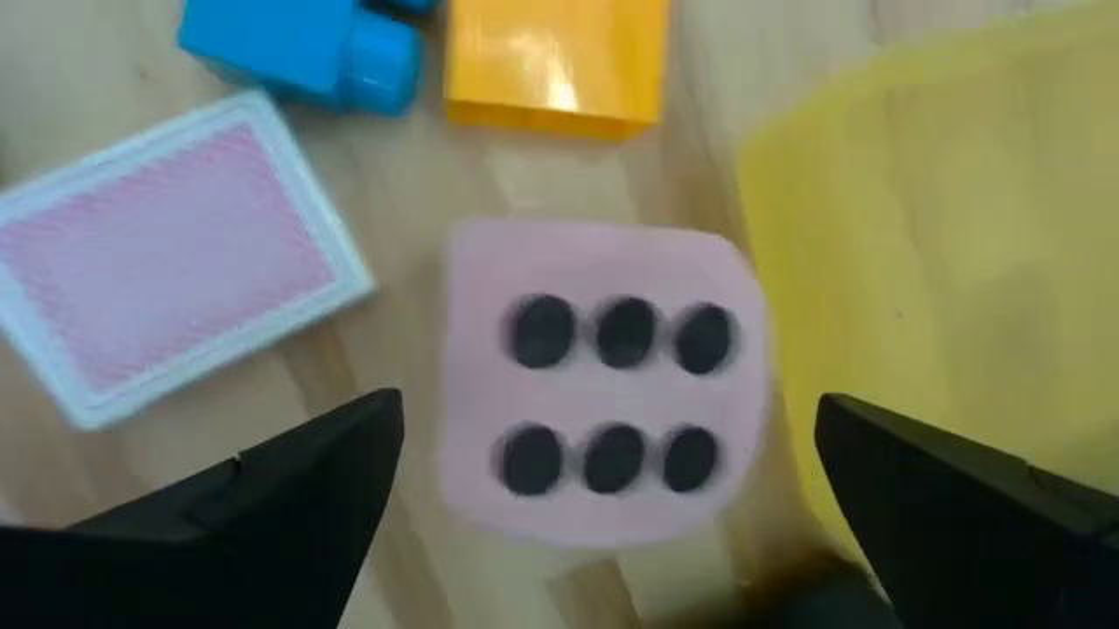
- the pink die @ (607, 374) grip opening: 0.078 metres
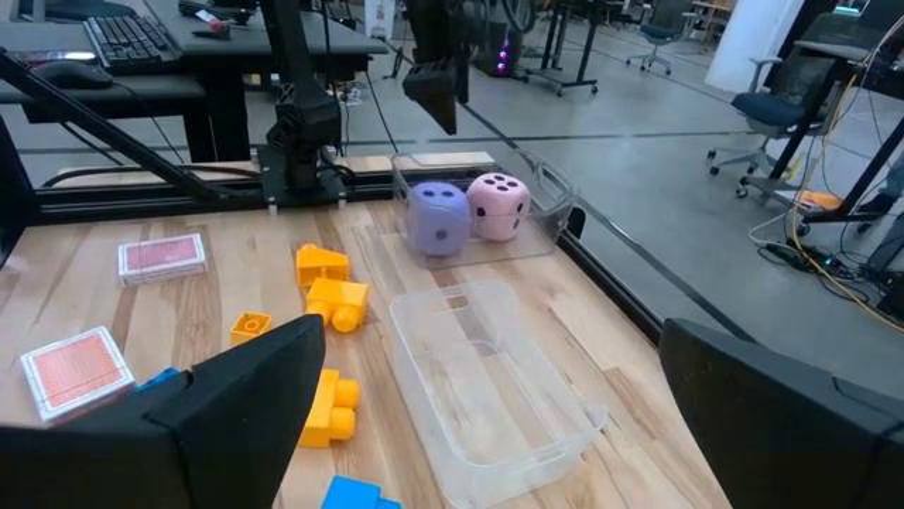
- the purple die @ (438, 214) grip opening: 0.092 metres
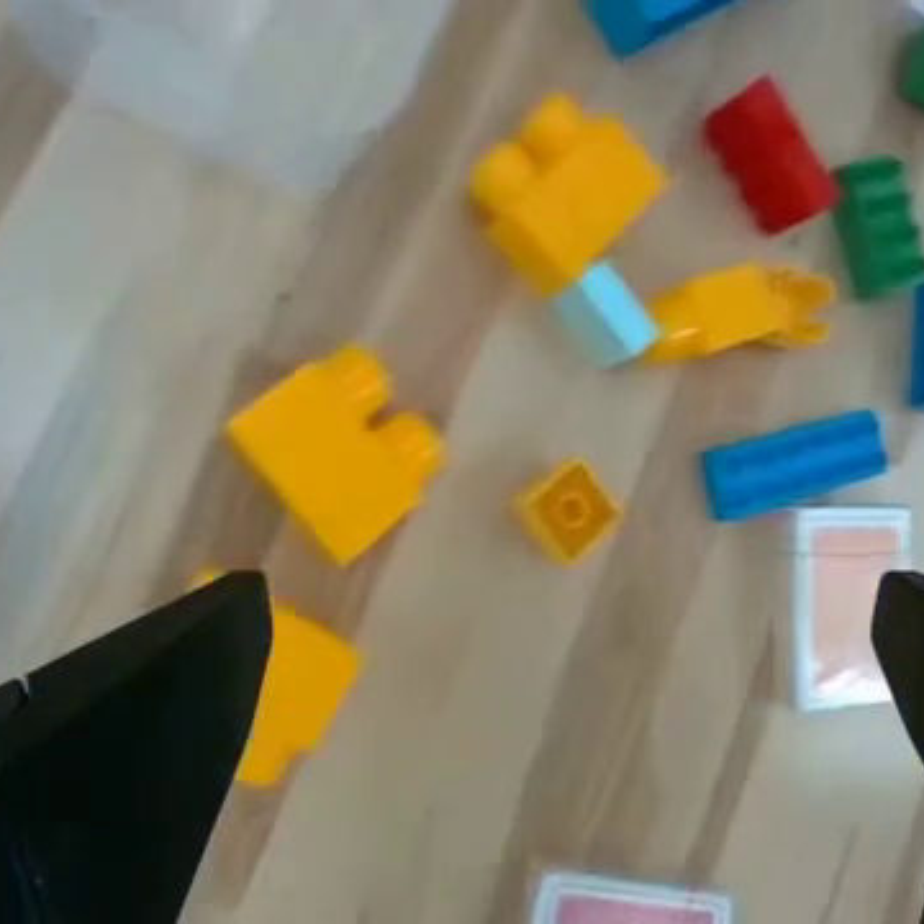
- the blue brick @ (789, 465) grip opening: 0.033 metres
